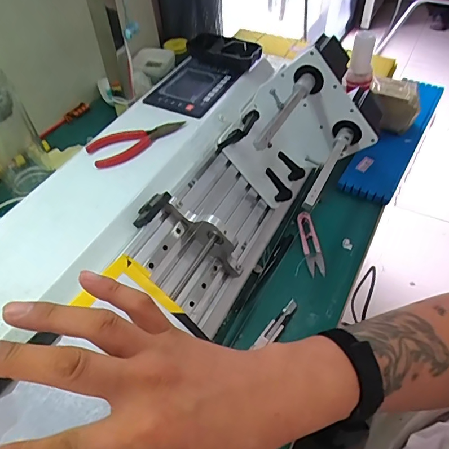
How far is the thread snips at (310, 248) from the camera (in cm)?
53.7
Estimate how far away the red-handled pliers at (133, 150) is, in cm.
49.1
